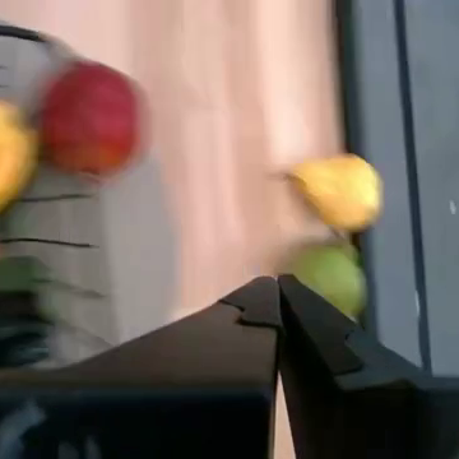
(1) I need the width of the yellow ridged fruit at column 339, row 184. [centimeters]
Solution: 6.8 centimeters
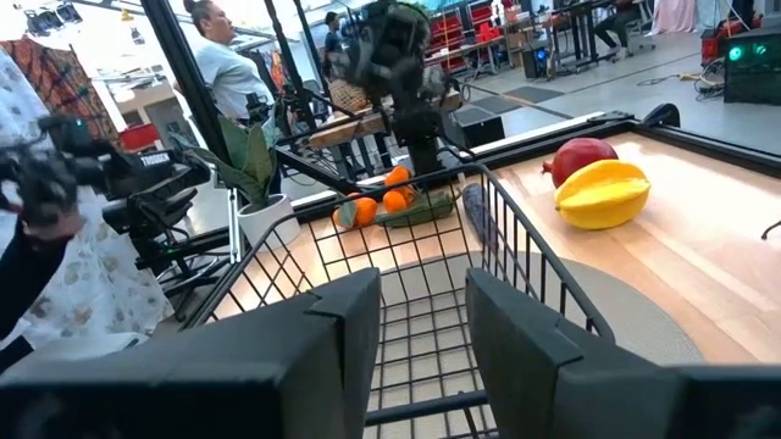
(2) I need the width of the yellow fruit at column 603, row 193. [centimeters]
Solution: 9.7 centimeters
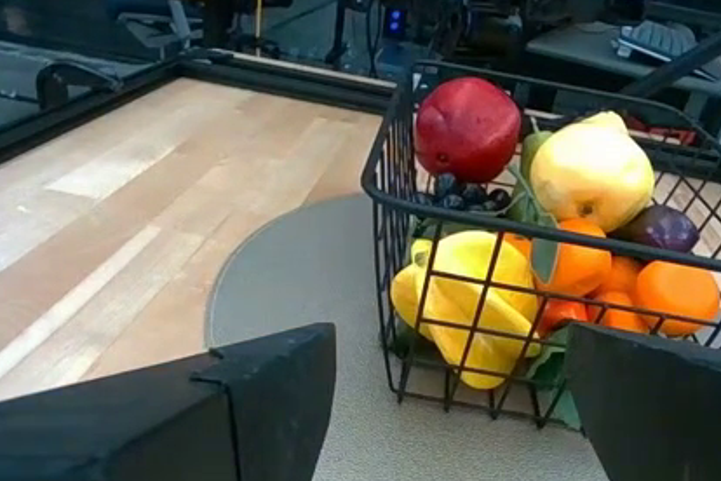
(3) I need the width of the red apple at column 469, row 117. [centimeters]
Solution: 8.2 centimeters
